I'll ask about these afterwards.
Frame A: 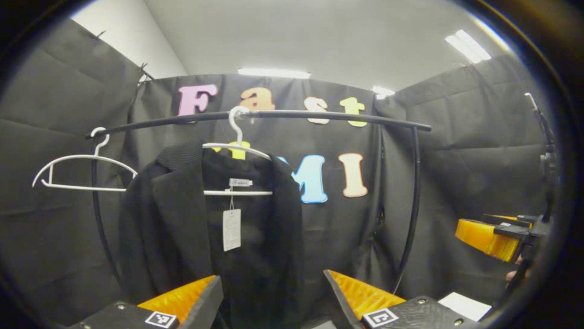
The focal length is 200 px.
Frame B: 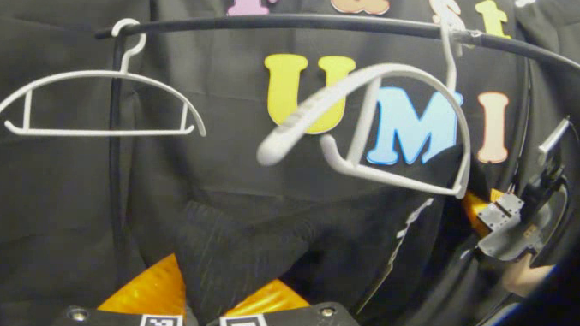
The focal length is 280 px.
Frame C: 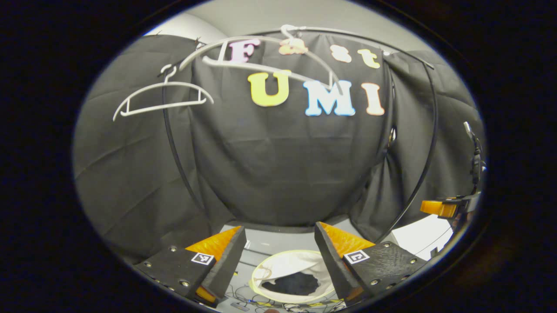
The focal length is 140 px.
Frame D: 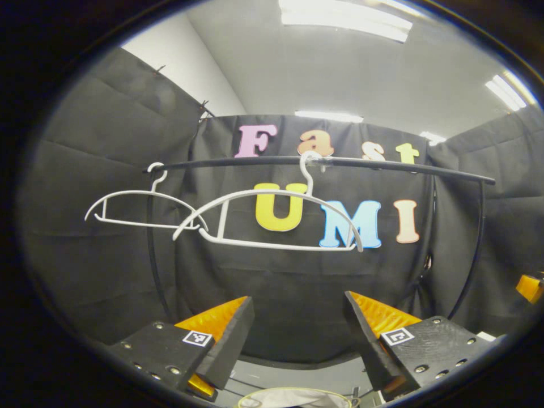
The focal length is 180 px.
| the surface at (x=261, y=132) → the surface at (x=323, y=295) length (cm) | 156 |
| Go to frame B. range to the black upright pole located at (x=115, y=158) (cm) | 38 |
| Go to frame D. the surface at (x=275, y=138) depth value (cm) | 144 |
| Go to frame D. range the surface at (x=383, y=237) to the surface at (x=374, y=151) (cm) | 79 |
